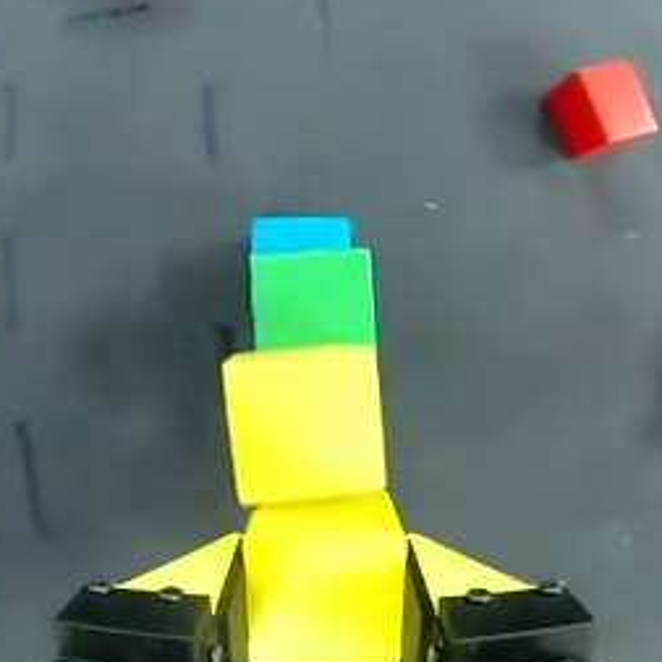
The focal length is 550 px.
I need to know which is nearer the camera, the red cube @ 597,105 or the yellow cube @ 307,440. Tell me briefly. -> Looks like the yellow cube.
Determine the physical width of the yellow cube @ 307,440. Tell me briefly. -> roughly 3.0 cm
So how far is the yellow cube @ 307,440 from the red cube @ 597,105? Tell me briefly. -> Somewhere around 16.4 cm.
